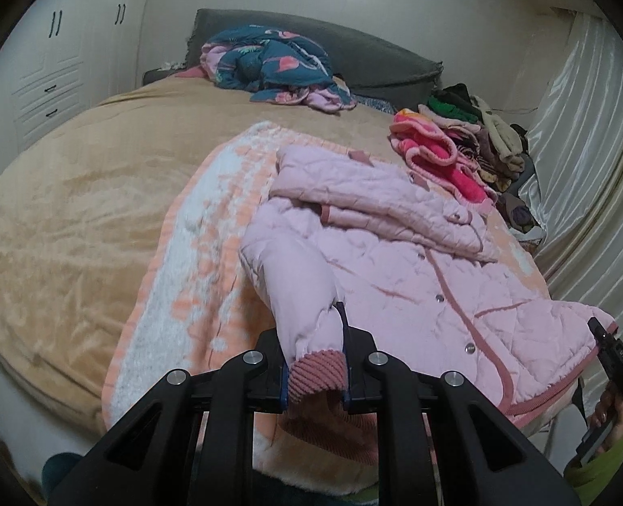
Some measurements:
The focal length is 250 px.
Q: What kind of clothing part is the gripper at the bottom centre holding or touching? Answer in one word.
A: Sleeve
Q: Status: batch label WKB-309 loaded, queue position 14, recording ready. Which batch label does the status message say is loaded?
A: The loaded batch label is WKB-309.
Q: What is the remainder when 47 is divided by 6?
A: The remainder is 5.
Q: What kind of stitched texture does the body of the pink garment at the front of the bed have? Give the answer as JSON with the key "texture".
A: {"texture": "quilted"}
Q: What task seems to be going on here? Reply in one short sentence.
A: Someone seems to be folding or arranging clothing on a bed.
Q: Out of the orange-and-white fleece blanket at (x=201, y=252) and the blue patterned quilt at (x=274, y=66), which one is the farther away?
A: blue patterned quilt
